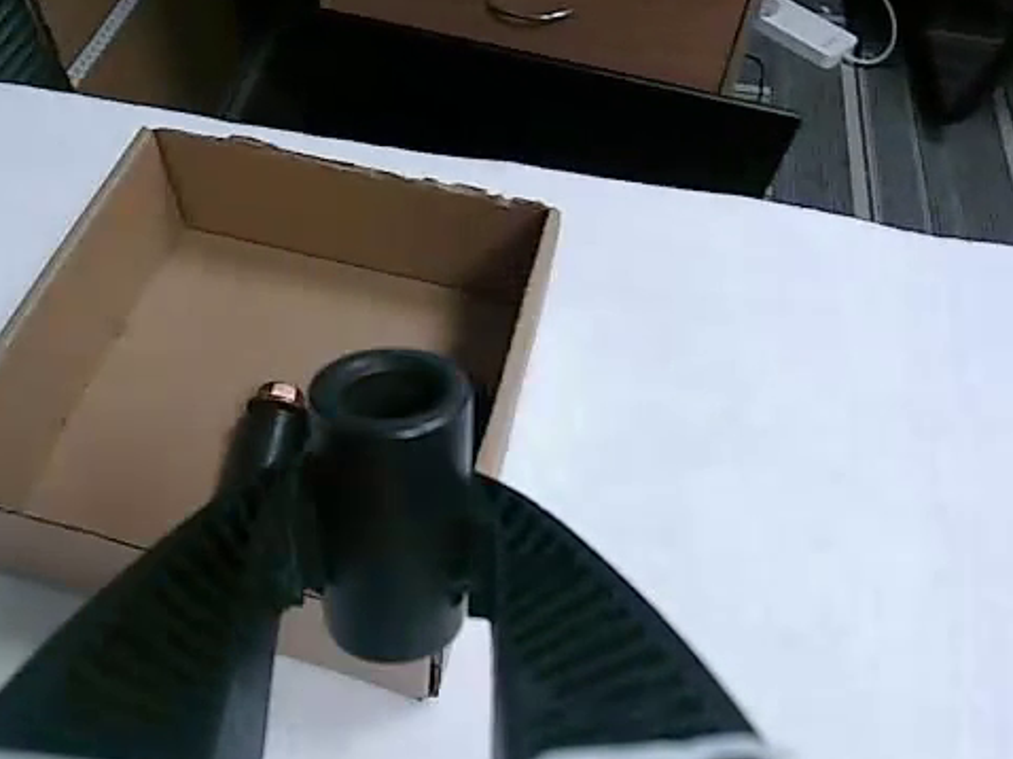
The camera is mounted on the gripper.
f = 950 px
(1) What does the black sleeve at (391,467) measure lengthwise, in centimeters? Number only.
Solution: 4.4
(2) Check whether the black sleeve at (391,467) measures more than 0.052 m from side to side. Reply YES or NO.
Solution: NO.
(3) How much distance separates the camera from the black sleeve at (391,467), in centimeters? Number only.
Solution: 11.8
